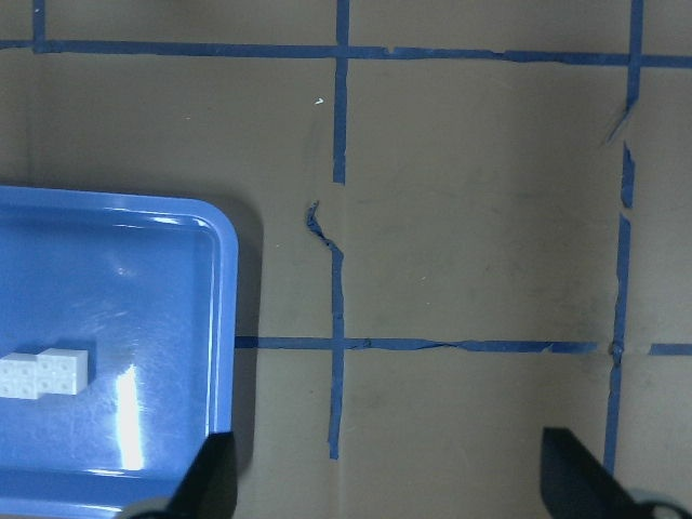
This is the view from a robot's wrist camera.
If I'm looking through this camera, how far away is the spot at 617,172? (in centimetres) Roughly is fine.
about 41 centimetres
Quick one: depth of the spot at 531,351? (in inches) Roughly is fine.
about 17 inches
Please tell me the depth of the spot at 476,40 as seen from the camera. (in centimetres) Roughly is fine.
about 40 centimetres
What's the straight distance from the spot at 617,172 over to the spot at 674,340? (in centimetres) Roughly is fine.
about 15 centimetres
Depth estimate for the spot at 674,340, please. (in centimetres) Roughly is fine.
about 43 centimetres
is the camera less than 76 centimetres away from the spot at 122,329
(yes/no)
yes
